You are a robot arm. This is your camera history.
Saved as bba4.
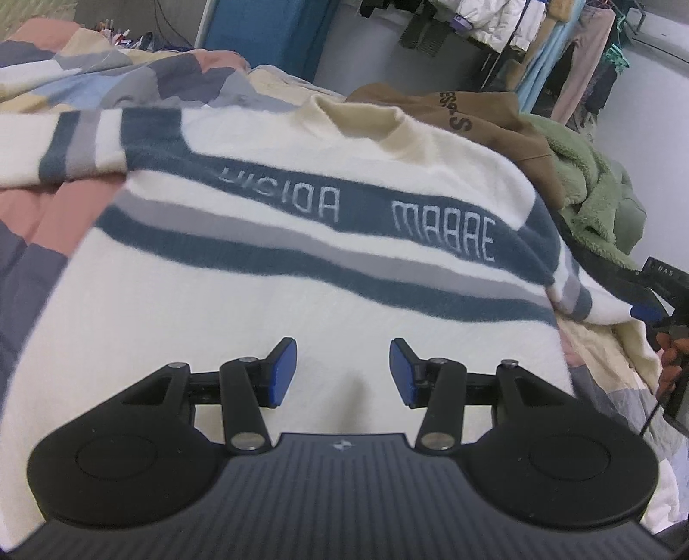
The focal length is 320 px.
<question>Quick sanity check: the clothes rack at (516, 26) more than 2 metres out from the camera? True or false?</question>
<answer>false</answer>
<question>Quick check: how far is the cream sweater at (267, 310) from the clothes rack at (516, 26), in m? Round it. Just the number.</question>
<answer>1.66</answer>
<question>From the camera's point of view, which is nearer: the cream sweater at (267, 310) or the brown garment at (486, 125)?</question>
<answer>cream sweater</answer>
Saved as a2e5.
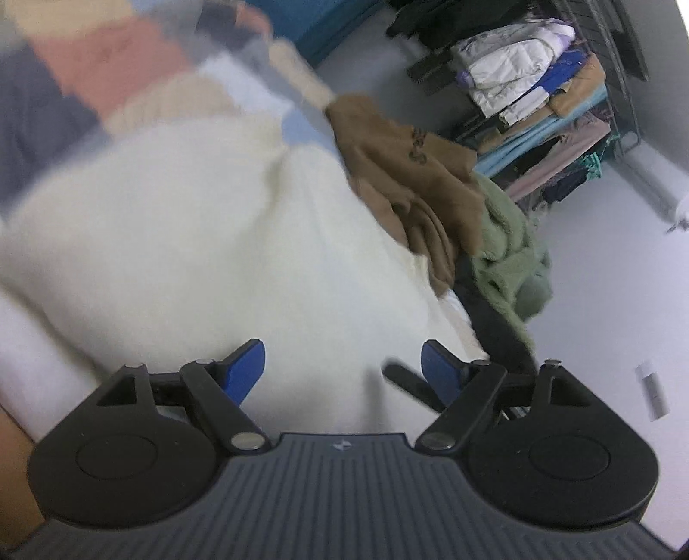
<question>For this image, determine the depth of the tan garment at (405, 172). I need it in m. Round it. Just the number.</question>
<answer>0.62</answer>
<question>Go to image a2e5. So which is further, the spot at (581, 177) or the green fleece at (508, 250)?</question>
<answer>spot at (581, 177)</answer>
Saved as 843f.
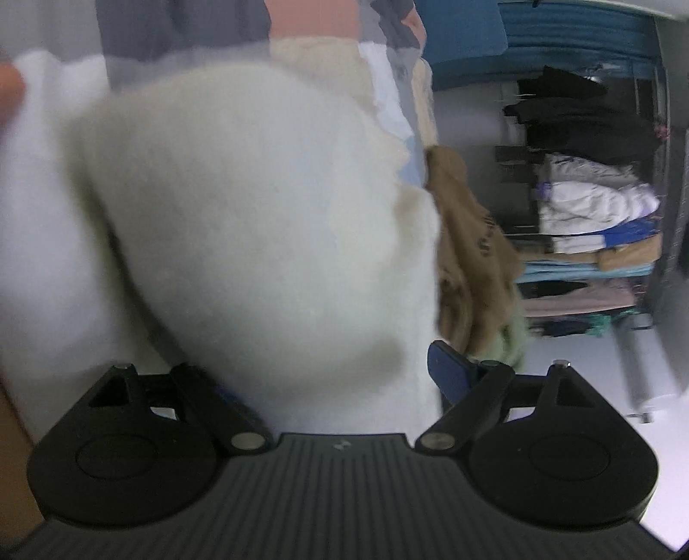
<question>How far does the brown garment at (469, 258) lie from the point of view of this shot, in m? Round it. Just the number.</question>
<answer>0.60</answer>
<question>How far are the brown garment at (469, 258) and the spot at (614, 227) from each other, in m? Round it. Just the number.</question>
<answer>1.40</answer>
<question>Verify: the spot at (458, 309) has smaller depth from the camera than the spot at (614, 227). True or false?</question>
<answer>true</answer>
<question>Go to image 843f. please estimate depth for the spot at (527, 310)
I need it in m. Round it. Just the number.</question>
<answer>1.87</answer>
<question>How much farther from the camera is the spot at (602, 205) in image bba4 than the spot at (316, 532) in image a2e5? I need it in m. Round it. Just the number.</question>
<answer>0.56</answer>
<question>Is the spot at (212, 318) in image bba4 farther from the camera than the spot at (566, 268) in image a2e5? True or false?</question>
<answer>false</answer>
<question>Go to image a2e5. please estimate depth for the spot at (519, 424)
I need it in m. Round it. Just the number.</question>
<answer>0.06</answer>
